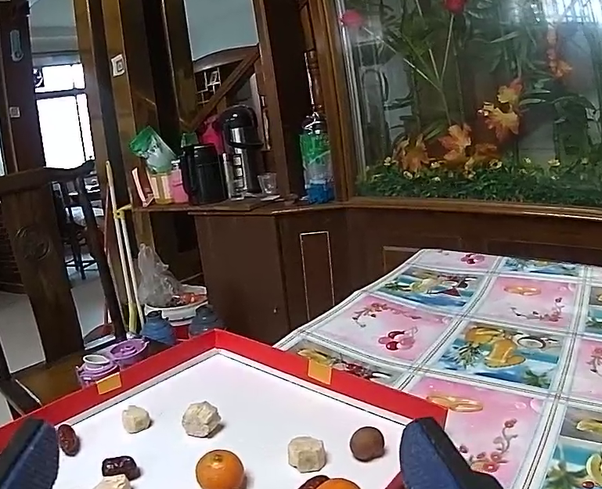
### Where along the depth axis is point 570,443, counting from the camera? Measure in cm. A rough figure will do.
32

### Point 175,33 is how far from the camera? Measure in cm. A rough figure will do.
225

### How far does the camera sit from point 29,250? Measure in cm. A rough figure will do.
111

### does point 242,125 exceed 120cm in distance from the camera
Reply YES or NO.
YES

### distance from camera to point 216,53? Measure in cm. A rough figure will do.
522

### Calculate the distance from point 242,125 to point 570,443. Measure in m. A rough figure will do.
1.87

